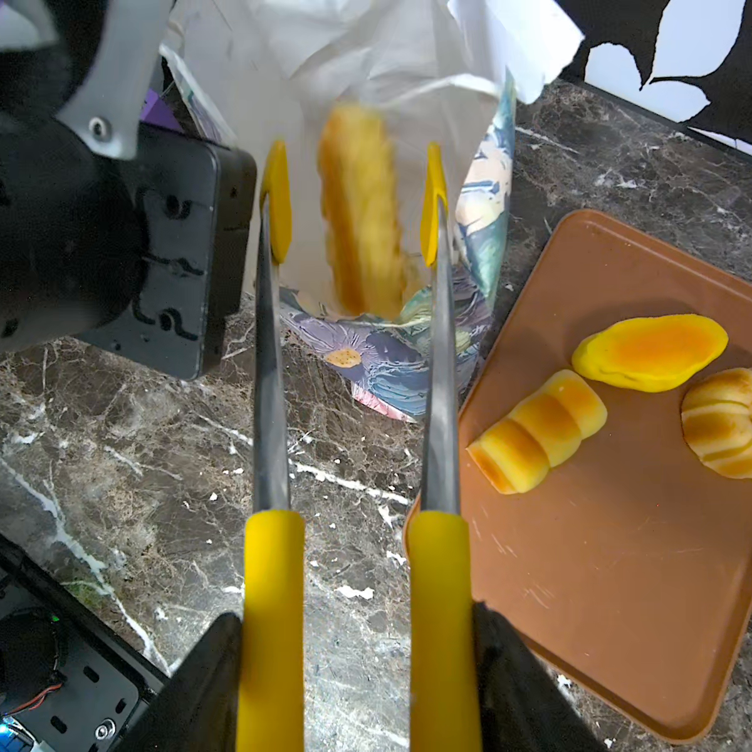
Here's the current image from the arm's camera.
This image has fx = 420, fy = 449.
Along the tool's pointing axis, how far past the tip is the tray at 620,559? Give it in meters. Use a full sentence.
Measured along the approach axis, the fingertips are short of the tray at 620,559 by 0.199 meters.
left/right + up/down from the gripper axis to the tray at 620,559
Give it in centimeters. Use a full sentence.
Aligning the claw with the tray at 620,559 in the tool frame takes 22.5 centimeters right and 19.5 centimeters down.
